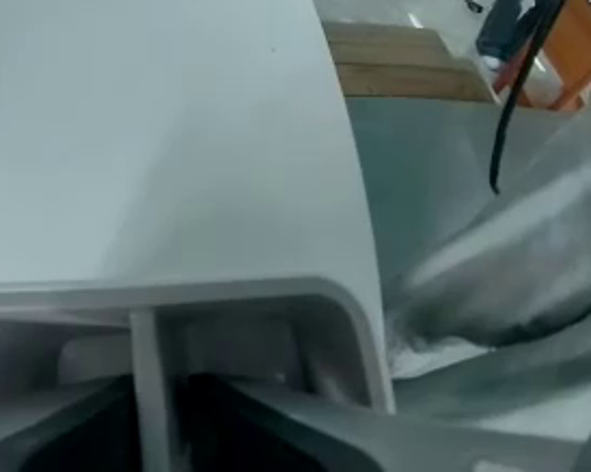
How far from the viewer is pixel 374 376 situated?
0.103 metres

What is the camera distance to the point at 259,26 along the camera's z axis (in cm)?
19.8

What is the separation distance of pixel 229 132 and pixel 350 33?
4.311ft

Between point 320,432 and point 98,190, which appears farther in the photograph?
point 98,190

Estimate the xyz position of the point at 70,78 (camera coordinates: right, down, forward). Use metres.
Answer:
(-0.135, -0.103, 0.158)

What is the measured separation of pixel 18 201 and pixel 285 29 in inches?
7.91

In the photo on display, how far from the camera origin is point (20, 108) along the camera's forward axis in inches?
5.68

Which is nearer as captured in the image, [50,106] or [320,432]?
[320,432]

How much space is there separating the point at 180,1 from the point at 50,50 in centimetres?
10.4

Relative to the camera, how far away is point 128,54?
0.563 ft

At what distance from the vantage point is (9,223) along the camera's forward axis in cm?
12.4

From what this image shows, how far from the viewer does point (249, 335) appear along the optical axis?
0.130 m

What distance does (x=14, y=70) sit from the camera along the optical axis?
0.152m

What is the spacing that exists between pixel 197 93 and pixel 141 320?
0.453 feet

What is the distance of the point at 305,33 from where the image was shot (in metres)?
0.202

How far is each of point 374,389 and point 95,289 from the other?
0.088 m

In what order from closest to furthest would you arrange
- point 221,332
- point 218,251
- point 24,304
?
point 24,304 < point 221,332 < point 218,251

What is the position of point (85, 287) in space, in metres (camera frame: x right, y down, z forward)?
(-0.055, 0.015, 0.075)

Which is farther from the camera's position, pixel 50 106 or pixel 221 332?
pixel 50 106

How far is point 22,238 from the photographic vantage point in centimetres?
12.4

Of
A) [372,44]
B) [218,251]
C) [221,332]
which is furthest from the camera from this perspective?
[372,44]

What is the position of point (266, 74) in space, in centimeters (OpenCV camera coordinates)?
(-1.2, -9.5, 18.4)

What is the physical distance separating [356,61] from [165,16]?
112.9 cm
